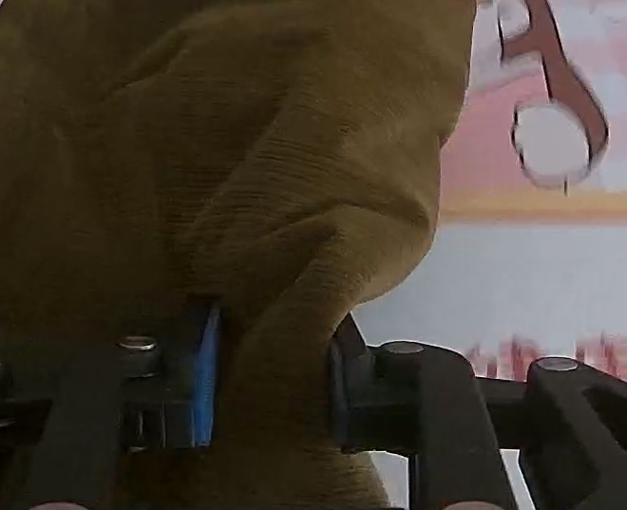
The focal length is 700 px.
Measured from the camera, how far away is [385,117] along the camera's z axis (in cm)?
15.2

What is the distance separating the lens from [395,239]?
5.59 inches

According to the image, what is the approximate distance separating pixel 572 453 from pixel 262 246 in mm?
78

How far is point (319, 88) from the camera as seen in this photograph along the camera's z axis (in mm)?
149

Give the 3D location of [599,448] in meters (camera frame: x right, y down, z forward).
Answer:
(0.031, 0.022, 0.071)

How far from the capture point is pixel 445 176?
0.258 meters

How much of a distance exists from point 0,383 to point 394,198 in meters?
0.088

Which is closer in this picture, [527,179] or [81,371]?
[81,371]

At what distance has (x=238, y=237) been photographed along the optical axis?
13.9 cm

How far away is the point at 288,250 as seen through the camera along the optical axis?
136 mm

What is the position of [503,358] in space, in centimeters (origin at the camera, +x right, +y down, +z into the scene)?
(5.8, 3.3, 21.4)

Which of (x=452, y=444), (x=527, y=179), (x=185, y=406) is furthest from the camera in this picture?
(x=527, y=179)

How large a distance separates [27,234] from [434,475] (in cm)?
10.9

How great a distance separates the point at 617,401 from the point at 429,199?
7.4 cm

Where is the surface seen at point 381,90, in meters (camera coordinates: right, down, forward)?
(0.015, -0.036, 0.155)

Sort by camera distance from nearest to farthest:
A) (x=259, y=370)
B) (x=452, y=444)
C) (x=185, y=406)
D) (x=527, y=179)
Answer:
(x=452, y=444) < (x=185, y=406) < (x=259, y=370) < (x=527, y=179)

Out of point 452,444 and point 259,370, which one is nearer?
point 452,444

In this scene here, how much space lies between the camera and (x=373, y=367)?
0.347ft

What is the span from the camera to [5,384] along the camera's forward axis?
3.21 inches

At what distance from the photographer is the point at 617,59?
296 millimetres

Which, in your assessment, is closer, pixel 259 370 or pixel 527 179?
pixel 259 370

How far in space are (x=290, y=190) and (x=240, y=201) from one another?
10mm
